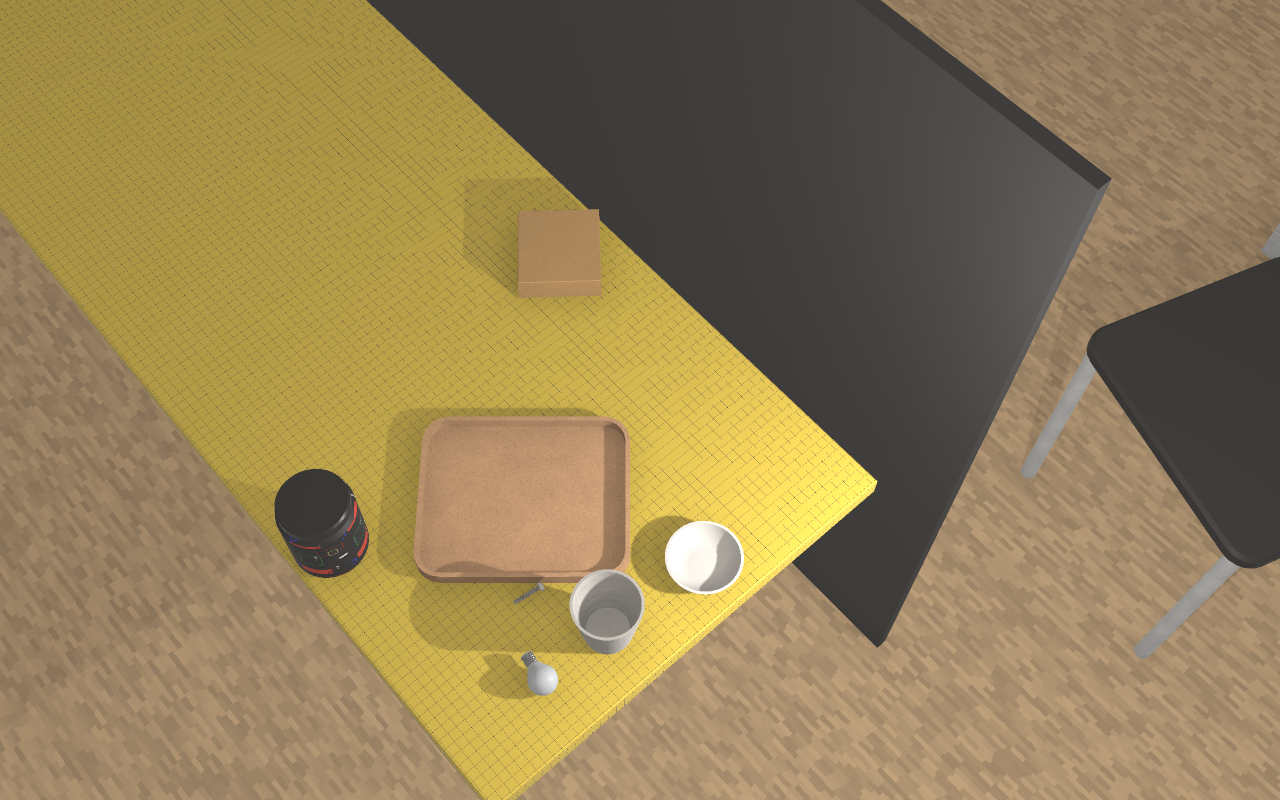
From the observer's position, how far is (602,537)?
1530 mm

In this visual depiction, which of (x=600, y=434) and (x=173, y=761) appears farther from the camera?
(x=173, y=761)

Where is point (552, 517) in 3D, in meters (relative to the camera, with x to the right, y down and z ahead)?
(-0.096, 0.129, 1.541)

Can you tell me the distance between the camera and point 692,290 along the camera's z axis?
2.161 meters

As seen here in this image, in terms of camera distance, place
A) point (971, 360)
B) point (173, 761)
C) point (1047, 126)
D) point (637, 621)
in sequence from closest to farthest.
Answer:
point (637, 621) → point (971, 360) → point (173, 761) → point (1047, 126)

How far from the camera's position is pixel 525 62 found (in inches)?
84.13

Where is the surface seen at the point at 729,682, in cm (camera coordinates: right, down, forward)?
(15.4, 48.7, 242.3)

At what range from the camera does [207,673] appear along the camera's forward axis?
7.944ft

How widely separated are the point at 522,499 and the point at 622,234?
792 millimetres

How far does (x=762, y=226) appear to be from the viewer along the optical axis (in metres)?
1.864

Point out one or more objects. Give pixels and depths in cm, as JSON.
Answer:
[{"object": "cup", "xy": [607, 609], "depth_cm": 148.9}, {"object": "bulb", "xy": [539, 675], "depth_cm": 142.5}]

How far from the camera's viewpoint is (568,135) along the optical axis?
2.175 m

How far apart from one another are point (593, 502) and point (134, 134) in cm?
78.7

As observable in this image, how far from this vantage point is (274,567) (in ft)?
8.258

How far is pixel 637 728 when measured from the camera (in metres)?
2.383

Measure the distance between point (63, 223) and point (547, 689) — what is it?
85.5cm

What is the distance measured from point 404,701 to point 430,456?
0.280 m

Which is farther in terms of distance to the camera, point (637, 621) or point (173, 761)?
point (173, 761)
